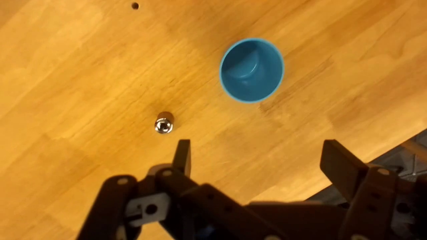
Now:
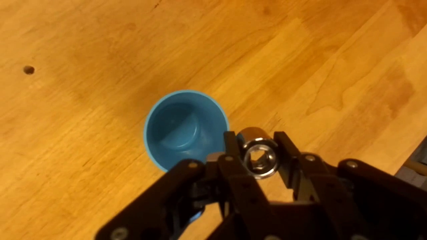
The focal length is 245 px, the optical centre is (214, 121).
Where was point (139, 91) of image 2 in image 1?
[214, 27]
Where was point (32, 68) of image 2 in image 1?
[137, 5]
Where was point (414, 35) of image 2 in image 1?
out of view
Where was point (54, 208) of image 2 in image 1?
[151, 109]
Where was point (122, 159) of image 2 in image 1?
[197, 81]
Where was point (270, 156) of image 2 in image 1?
moved
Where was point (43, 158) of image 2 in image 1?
[144, 74]
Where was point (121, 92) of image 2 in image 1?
[200, 28]
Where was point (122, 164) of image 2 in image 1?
[196, 85]
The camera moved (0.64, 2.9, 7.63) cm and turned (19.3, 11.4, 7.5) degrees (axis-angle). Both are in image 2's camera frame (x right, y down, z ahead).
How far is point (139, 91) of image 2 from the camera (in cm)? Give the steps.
Same point in image 1: (214, 27)
Lens distortion: small
With the camera's turn undone = (214, 27) rotated by (-19.3, -11.4, -7.5) degrees = (159, 117)
Shift in y = 117 - 91 = 26 px
Pixels from centre = 117 - 121 = -4 px
Depth = (focal length * move down - pixels from centre * move ahead) / shift = (245 * 2.9 - (-4) * 7.63) / 26 = (710.5 - (-30.52)) / 26 = 741.02 / 26 = 28.5 cm
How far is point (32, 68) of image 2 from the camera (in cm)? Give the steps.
Same point in image 1: (137, 5)
Lens distortion: small
With the camera's turn undone = (137, 5) rotated by (-19.3, -11.4, -7.5) degrees = (79, 103)
Shift in x = 79 - 32 = 47 px
Pixels from centre = 79 - 214 = -135 px
Depth = (focal length * move right - pixels from centre * move ahead) / shift = (245 * 0.64 - (-135) * 7.63) / 47 = (156.8 - (-1030.05)) / 47 = 1186.85 / 47 = 25.3 cm
